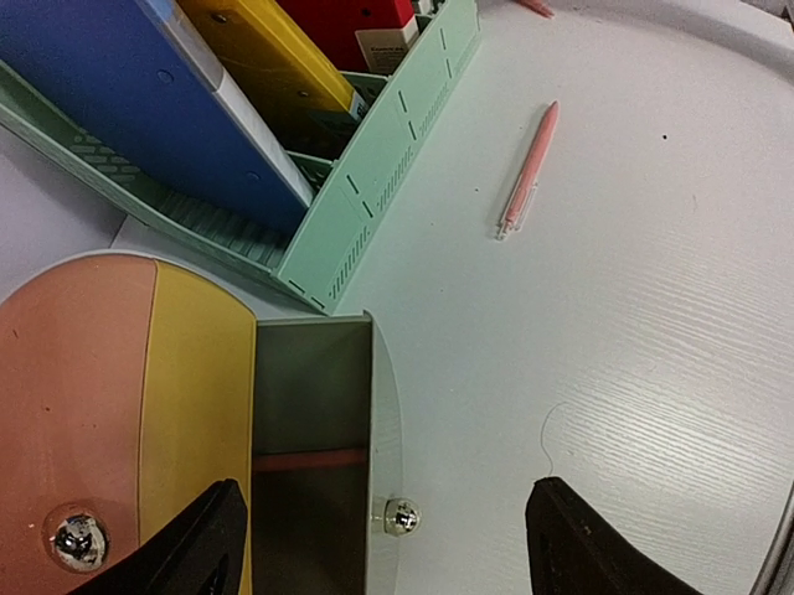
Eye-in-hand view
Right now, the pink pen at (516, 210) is 0.263 m from the gripper tips.
